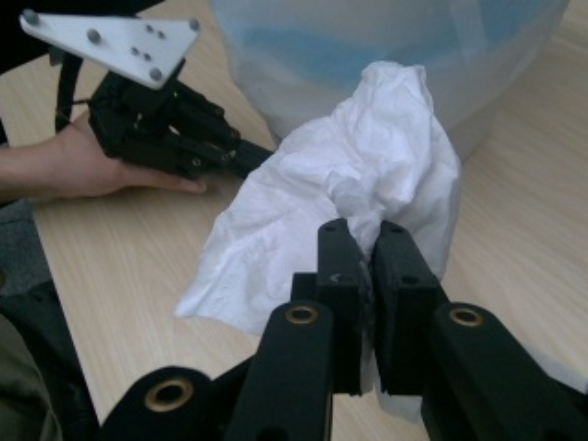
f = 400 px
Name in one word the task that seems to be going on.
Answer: Wiping
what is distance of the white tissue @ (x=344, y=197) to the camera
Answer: The depth is 10.9 cm.
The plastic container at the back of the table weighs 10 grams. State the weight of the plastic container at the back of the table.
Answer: The plastic container weighs 10 grams.
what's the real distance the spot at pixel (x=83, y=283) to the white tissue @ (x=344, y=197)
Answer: 28.7 cm
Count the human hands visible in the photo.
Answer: There is one human hand visible.
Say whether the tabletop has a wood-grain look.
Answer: Yes, it does.
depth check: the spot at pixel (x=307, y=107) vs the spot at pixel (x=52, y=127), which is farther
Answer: Farther: the spot at pixel (x=52, y=127)
